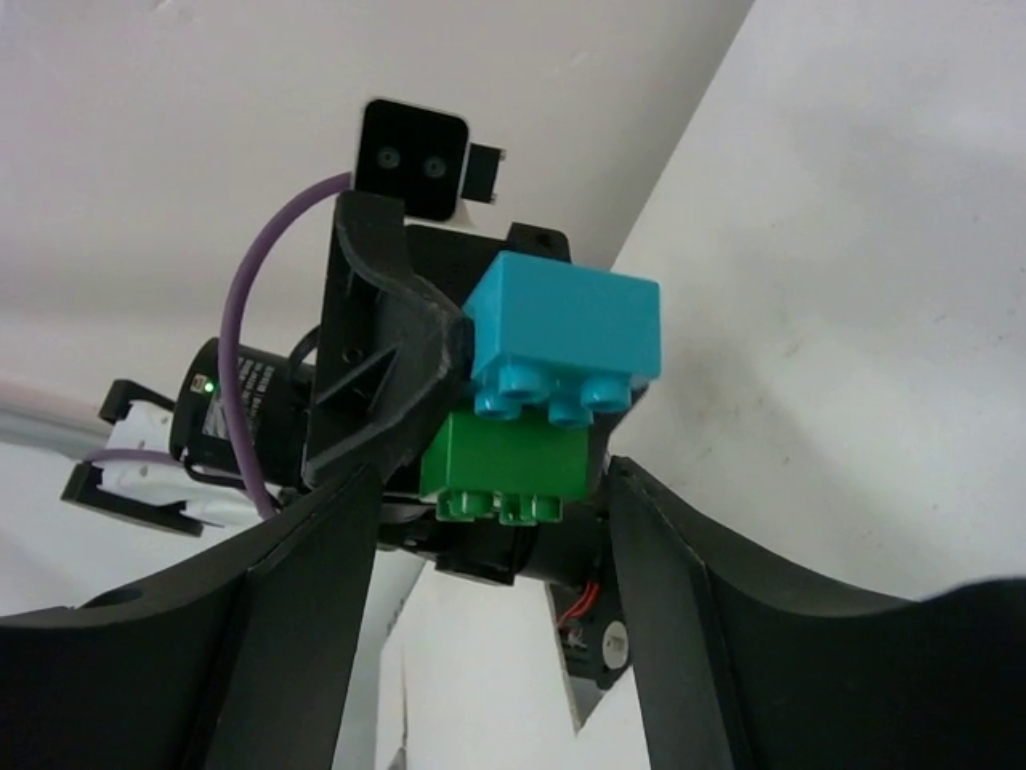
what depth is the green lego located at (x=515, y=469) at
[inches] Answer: 5.5 inches.
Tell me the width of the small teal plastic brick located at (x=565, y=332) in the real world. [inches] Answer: 1.3 inches.
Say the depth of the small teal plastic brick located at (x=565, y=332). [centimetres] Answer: 11.3 centimetres.
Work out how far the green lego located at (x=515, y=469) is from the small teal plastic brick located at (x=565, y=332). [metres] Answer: 0.039 metres.
